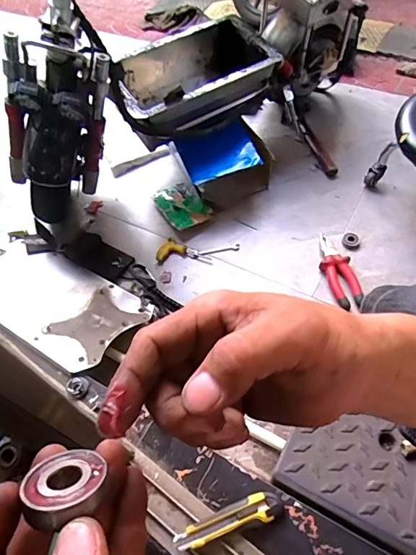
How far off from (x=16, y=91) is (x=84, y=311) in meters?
0.434

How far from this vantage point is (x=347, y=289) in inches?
34.76

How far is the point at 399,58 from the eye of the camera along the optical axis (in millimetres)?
1399

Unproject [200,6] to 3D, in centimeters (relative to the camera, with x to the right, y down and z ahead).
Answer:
(-3.2, -114.1, 173.4)

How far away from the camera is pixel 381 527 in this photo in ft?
1.933

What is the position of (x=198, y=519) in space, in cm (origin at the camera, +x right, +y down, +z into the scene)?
(-1.3, 35.6, 60.4)

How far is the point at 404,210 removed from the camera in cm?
100.7

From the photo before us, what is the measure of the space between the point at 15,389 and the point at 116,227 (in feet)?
2.486

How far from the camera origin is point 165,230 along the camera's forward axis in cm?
102.7

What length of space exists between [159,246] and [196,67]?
54.0 centimetres

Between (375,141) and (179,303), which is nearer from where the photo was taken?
(179,303)

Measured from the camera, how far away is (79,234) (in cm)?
104.5

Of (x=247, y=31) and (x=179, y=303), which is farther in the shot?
(x=247, y=31)

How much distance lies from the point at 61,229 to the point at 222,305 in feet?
3.095

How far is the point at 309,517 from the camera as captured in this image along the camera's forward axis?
599 millimetres

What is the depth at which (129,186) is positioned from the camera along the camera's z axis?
1182mm

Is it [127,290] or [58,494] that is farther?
[127,290]

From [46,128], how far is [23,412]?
25.86 inches

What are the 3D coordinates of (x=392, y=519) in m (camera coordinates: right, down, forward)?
(0.268, 0.350, 0.596)

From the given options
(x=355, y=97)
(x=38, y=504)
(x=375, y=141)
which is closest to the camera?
(x=38, y=504)

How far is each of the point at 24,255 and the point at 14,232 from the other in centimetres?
9.2

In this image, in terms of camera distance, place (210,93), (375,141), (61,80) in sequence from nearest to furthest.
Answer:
(61,80) → (210,93) → (375,141)

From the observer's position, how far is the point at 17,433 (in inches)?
15.02
